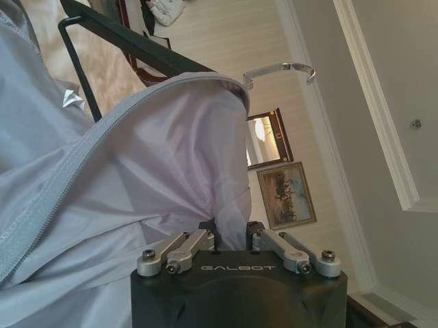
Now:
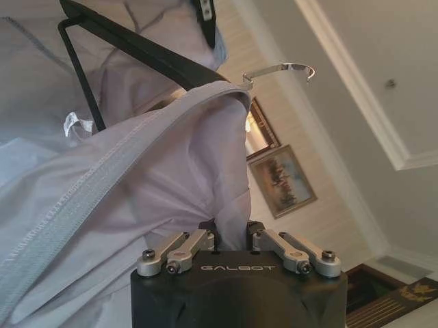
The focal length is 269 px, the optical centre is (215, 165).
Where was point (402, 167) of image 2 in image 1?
[408, 208]
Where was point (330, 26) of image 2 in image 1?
[368, 56]
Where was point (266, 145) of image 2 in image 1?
[278, 157]
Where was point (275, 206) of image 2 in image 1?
[274, 219]
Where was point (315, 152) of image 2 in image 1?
[325, 175]
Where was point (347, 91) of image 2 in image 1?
[370, 122]
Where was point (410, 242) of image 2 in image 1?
[399, 284]
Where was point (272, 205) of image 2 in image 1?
[271, 217]
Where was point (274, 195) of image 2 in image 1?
[276, 207]
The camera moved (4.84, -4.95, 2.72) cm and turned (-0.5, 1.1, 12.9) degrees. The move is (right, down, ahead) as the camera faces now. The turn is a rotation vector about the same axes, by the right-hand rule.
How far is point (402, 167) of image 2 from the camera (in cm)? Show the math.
Match in image 1: (408, 208)
Lens distortion: small
Corrected for the turn = (408, 208) rotated by (0.5, -1.1, -12.9) degrees = (405, 162)
Disparity in y = 162 - 167 = -5 px, too small to triangulate
Depth ≈ 252.9 cm
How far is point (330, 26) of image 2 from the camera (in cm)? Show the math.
Match in image 1: (368, 56)
Lens distortion: small
Corrected for the turn = (368, 56) rotated by (0.5, -1.1, -12.9) degrees = (334, 24)
Disparity in x = 334 - 330 = 4 px, too small to triangulate
Depth ≈ 269.5 cm
